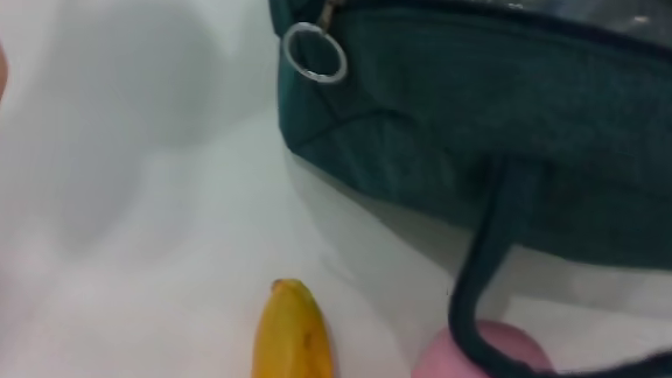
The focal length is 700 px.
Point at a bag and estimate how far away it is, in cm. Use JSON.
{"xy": [478, 75], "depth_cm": 23.8}
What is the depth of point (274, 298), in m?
0.333
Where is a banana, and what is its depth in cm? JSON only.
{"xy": [292, 363], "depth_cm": 30.6}
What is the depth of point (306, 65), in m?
0.296
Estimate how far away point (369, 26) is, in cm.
25.2
